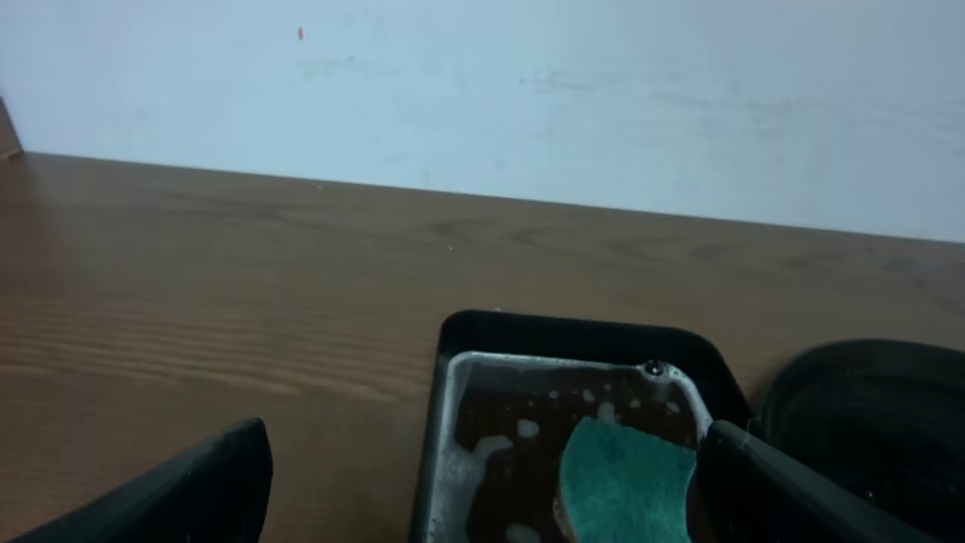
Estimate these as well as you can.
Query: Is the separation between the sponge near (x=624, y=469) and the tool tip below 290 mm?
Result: Yep
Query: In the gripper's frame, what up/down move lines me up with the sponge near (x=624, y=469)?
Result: 126 mm down
